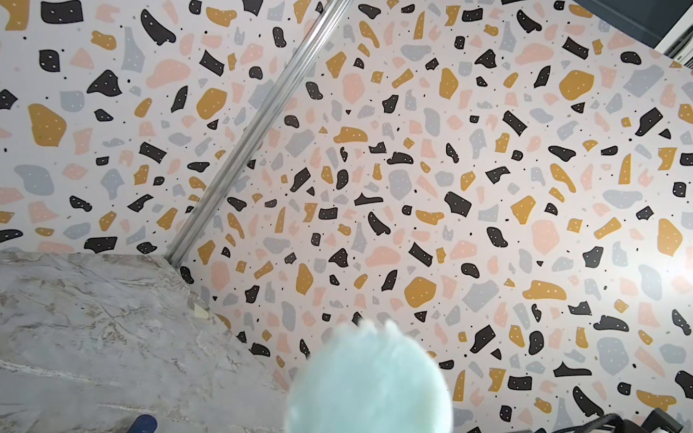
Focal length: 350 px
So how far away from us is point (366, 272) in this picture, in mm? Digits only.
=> 737
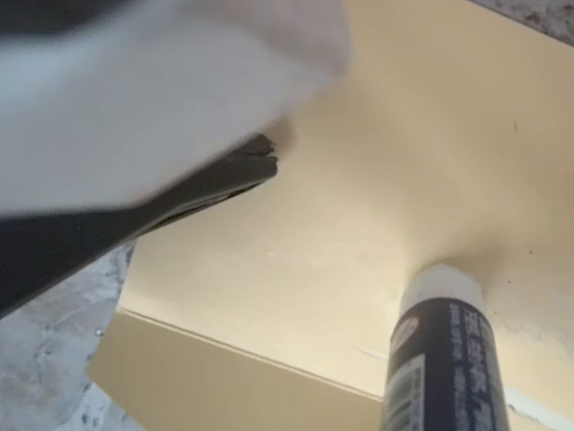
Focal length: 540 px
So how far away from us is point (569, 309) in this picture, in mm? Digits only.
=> 144
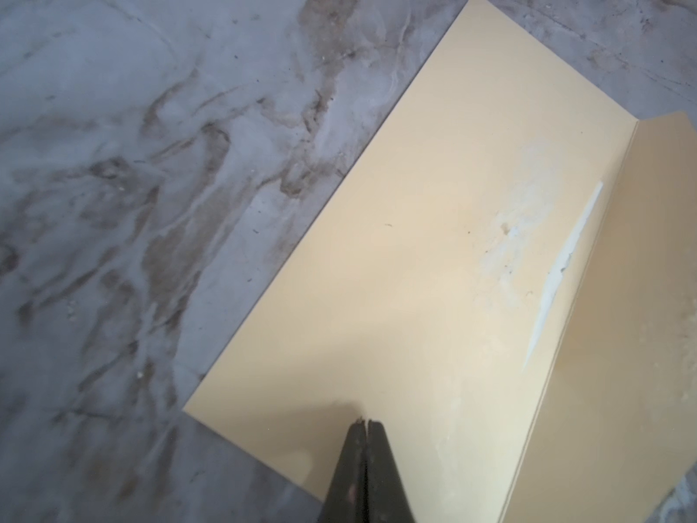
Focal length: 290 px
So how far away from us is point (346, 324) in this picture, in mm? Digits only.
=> 105
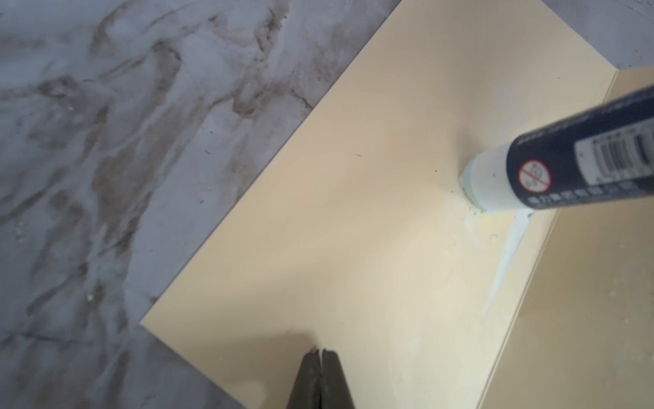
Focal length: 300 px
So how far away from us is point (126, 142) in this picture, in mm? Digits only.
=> 101
